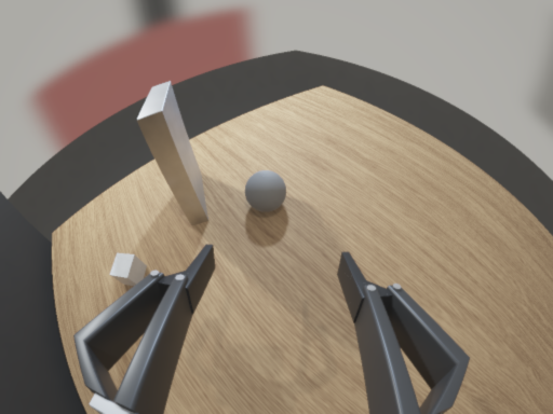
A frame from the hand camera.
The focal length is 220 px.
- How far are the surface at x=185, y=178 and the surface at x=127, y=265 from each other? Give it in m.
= 0.159
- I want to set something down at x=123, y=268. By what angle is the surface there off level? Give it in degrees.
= 1
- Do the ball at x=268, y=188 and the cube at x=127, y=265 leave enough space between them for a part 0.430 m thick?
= nope
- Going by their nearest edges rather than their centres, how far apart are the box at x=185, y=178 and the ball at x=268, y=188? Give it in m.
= 0.070
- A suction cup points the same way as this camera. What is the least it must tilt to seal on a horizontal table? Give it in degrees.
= 39
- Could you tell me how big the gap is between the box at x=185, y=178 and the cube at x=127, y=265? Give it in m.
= 0.104
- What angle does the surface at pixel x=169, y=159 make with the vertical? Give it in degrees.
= 0
